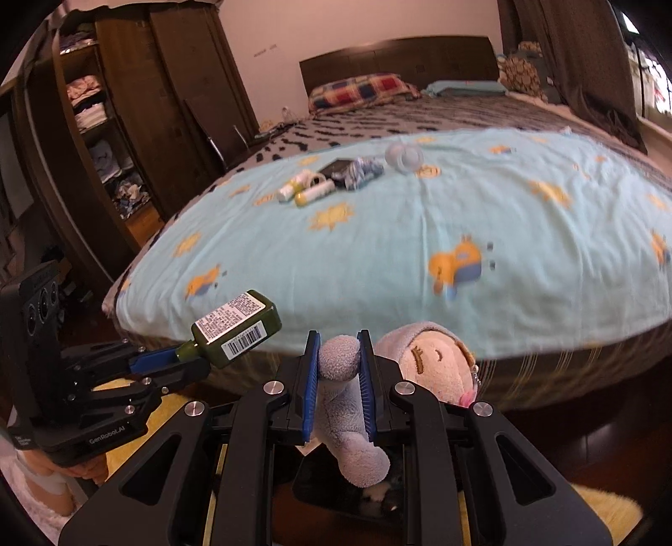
Comparing how far pixel column 376, row 380 and pixel column 295, row 78 are from the camera, the farther is pixel column 295, row 78.
The distance separating pixel column 366, row 328 and pixel column 276, row 367 is roughly 4.3 in.
In this image, the depth of pixel column 366, row 328 is roughly 8.2 in.
From the viewpoint of this photo, pixel column 404, row 347 is 4.9 in away.
Going straight from pixel column 378, row 157 to pixel column 376, row 394 covers 19.0 in.
With pixel column 376, row 394 set to zero depth, pixel column 276, row 367 sits at 6.9 in.
Pixel column 404, row 347 lies at a distance from pixel column 295, row 78 of about 86.1 in.
Pixel column 378, row 157 is at a depth of 18.5 in.
